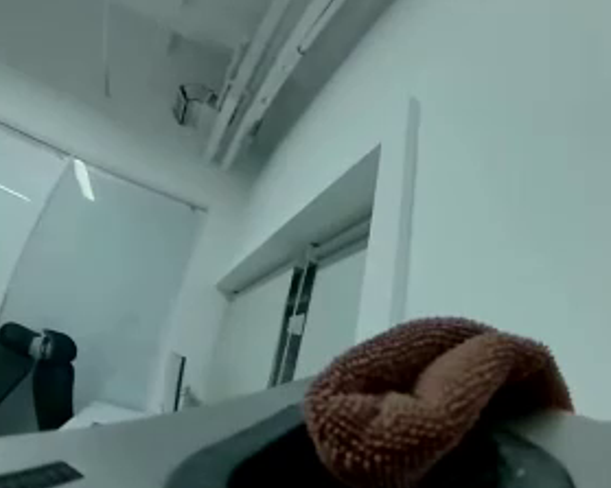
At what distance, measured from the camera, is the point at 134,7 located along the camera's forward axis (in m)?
2.457

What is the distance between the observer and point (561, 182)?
12.49 inches

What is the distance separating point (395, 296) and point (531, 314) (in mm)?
244

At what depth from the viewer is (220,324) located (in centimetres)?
264.5

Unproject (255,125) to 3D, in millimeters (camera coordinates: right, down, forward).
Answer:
(-415, -911, 2526)

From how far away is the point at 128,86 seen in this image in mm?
2791

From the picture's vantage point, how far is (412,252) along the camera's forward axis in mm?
560

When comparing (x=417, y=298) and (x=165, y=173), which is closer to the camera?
(x=417, y=298)

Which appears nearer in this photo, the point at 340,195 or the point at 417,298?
the point at 417,298

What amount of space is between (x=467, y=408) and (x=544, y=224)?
36.5 cm

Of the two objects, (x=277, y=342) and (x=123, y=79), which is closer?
(x=277, y=342)

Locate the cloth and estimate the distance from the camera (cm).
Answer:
(425,419), 6.6 cm

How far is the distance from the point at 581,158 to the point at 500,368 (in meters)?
0.380

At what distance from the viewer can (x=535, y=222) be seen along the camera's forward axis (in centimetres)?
34.1

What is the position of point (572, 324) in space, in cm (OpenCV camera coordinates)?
(26.5, 9.1, 26.5)

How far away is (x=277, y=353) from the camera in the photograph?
141.2 centimetres

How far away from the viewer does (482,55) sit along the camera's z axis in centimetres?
53.5

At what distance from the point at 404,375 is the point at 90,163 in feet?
10.362
